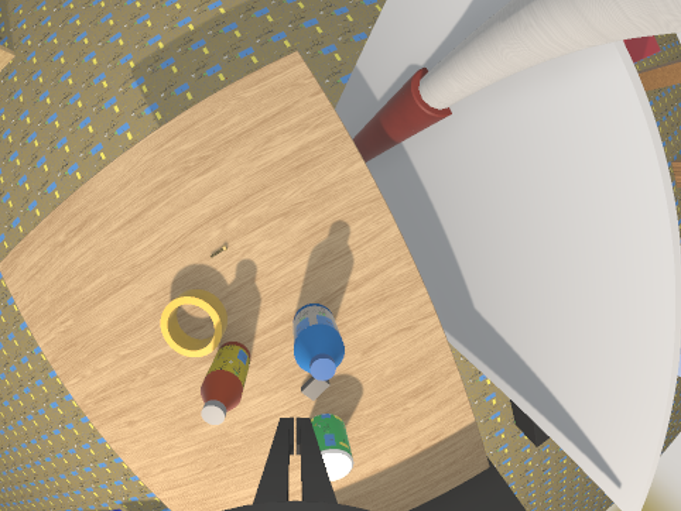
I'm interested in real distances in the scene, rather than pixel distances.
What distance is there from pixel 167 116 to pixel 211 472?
1394 mm

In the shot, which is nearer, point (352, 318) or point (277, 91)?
point (277, 91)

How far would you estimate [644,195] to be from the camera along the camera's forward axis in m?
0.236

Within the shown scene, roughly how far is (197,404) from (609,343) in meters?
0.680

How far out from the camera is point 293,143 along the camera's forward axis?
19.52 inches

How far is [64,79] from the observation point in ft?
3.766

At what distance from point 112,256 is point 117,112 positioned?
120.5 cm

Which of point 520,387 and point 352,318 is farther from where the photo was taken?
point 520,387

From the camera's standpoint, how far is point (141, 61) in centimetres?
121.8

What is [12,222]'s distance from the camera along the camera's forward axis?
119.4 cm

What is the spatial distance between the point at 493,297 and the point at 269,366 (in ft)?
1.664

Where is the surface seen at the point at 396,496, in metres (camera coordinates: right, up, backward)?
(0.147, -0.540, -0.629)

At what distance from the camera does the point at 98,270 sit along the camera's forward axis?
1.550 feet

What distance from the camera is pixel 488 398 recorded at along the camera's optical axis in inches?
68.21

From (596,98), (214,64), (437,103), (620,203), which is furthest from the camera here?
(214,64)

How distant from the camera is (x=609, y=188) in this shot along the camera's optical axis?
28.1 centimetres

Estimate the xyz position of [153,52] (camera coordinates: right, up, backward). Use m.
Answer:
(-0.838, 0.976, -1.221)
